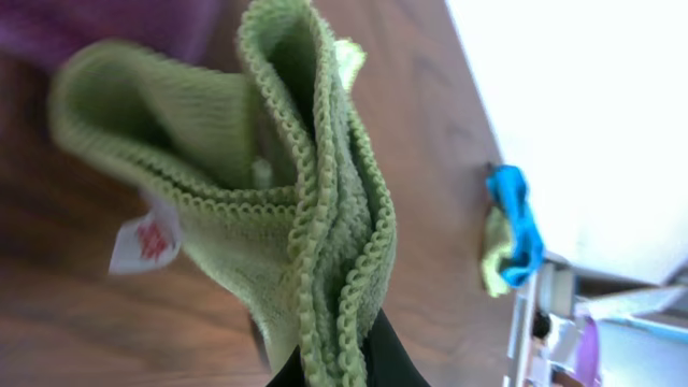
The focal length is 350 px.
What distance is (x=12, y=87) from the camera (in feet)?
0.32

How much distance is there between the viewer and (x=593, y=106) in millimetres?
481

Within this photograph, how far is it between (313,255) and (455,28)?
0.39 m

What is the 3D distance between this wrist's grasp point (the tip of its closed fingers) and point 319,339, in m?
0.03

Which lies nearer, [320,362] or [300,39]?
[320,362]

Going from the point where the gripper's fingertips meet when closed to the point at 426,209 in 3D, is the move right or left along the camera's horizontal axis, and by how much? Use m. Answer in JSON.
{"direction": "right", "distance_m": 0.081}

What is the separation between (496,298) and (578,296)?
92.0cm

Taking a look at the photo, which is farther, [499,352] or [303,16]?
[499,352]

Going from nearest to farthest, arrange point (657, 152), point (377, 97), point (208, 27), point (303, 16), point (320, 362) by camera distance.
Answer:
point (320, 362) → point (303, 16) → point (208, 27) → point (377, 97) → point (657, 152)

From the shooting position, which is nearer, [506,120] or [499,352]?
[506,120]

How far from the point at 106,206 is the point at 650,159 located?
0.73 metres

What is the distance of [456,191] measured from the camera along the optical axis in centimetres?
42.4

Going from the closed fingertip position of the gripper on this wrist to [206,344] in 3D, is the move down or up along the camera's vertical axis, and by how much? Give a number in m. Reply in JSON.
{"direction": "down", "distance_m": 0.034}

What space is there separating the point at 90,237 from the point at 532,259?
0.60 m

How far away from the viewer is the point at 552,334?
125.3 cm

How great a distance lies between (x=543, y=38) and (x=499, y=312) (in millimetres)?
558

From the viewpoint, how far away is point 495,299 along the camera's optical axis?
27.15 inches

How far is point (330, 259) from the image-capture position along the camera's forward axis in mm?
74

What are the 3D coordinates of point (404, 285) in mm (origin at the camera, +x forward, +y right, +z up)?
(325, 54, -85)

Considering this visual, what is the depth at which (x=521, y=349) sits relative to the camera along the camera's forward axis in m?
1.08

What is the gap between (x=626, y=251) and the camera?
0.96 meters

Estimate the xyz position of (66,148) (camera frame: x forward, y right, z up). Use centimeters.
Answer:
(10.7, -8.7, 1.4)

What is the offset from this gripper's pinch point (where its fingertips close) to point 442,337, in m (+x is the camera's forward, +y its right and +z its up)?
(0.339, 0.120, -0.144)

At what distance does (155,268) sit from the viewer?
0.13 metres

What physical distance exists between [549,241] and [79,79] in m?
1.18

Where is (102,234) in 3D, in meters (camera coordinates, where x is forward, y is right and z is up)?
(0.118, -0.083, -0.014)

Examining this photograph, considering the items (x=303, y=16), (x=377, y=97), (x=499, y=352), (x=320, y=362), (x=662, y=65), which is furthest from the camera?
(x=499, y=352)
